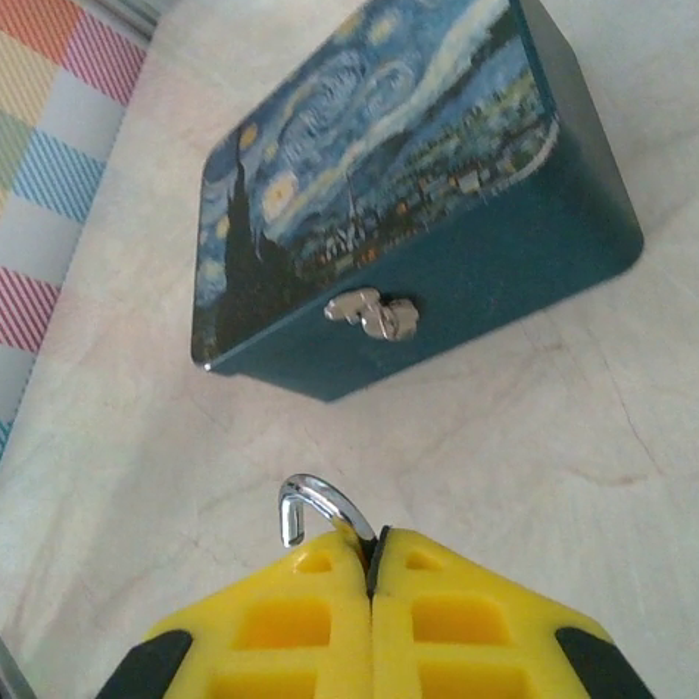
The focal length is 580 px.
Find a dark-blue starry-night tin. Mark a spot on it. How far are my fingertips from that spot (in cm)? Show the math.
Where the fingertips would meet: at (370, 565), depth ≈ 9.3 cm
Dark-blue starry-night tin: at (398, 184), depth ≈ 18.9 cm
Forward = object depth - fingertip depth = 18.9 - 9.3 = 9.6 cm
Right of the fingertips ≈ 1.1 cm
Down from the fingertips ≈ -8.8 cm
Distance = √(forward² + right² + down²) = √(9.6² + 1.1² + (-8.8)²) = 13.1 cm
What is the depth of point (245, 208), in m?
0.26
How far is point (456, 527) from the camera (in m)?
0.22
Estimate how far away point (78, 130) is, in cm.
73.8
